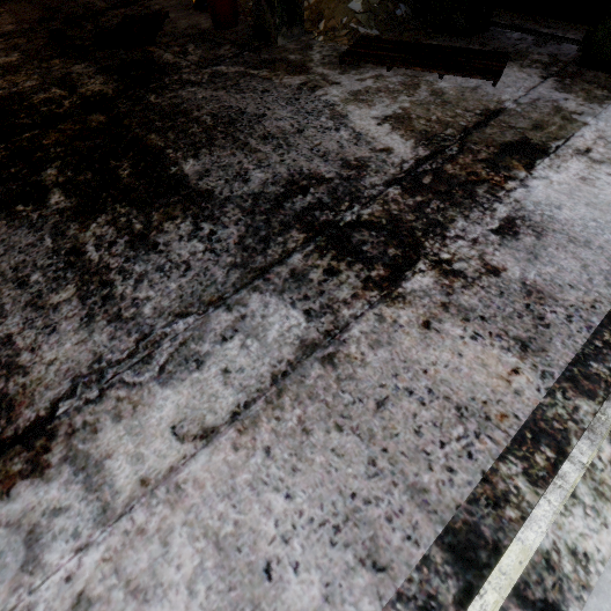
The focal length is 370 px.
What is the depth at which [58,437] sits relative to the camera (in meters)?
2.05

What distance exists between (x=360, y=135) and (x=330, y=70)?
1687 mm

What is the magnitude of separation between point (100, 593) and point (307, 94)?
4.89 meters

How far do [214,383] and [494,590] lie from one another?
1653mm

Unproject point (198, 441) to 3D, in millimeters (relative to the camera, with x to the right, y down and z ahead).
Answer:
(-602, 754, 2042)

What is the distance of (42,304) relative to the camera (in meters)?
2.61

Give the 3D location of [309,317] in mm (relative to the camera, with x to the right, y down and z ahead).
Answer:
(18, 80, 2530)

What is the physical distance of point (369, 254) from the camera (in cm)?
287

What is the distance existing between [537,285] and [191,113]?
3978 mm

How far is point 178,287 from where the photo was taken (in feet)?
8.84

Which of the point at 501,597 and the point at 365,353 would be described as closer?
the point at 501,597

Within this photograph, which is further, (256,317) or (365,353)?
(256,317)

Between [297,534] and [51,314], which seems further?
[51,314]

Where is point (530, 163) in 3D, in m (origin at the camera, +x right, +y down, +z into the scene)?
(2.06, -1.31, 3.53)

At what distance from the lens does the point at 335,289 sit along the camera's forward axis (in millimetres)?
2671

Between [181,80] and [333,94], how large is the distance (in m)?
2.11

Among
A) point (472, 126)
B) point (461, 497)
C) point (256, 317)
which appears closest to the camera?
point (461, 497)

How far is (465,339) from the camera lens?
2425 mm

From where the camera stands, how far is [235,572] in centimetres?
170

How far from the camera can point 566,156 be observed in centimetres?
358

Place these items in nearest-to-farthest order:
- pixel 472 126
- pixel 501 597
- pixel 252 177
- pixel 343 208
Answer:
pixel 501 597
pixel 343 208
pixel 252 177
pixel 472 126

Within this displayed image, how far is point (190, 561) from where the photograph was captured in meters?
1.72

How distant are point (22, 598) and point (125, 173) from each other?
3341 mm
